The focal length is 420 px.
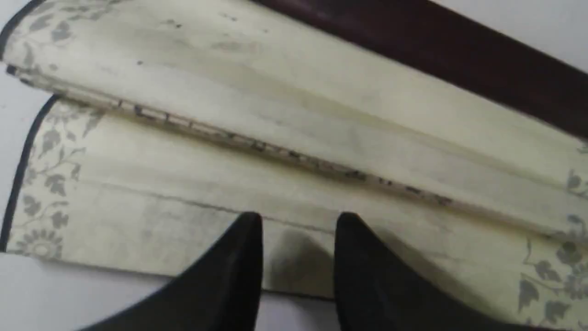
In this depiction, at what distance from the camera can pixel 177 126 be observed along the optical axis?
0.443 feet

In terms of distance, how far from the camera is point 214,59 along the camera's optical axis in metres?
0.133

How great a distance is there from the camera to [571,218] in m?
0.107

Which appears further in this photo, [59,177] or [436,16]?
[59,177]

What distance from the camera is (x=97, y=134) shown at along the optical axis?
0.512 feet

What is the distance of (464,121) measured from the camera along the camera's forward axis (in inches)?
4.63

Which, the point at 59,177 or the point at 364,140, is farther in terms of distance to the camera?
the point at 59,177

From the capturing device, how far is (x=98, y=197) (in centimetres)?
15.4

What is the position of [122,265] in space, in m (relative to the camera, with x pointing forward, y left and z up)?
(0.149, 0.062, -0.044)

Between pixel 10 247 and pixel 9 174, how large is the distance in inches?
1.11

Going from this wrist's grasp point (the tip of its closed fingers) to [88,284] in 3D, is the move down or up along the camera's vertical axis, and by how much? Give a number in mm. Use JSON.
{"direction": "down", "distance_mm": 23}

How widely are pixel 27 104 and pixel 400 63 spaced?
0.467 feet

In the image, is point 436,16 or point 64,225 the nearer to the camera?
point 436,16

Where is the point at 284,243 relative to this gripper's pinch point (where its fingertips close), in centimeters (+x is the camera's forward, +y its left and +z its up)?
(1.5, 0.5, -0.4)

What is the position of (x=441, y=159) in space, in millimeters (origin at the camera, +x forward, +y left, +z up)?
(113, -39, -5)

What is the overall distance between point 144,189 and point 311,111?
2.74 inches

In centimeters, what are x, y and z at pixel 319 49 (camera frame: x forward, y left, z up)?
(13.5, -0.7, 3.0)

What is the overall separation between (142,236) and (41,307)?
1.99 inches

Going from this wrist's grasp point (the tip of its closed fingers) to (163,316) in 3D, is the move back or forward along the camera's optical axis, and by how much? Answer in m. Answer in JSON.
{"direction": "back", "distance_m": 0.057}

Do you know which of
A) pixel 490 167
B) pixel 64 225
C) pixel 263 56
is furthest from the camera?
pixel 64 225

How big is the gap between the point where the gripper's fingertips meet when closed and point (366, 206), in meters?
0.026

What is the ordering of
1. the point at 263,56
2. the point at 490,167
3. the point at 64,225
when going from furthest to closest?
the point at 64,225 → the point at 263,56 → the point at 490,167

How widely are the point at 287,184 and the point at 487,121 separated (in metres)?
0.063

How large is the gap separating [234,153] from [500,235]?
0.283ft

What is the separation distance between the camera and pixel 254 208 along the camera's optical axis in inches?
5.49

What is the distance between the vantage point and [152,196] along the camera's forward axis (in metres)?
0.149

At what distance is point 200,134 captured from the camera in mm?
137
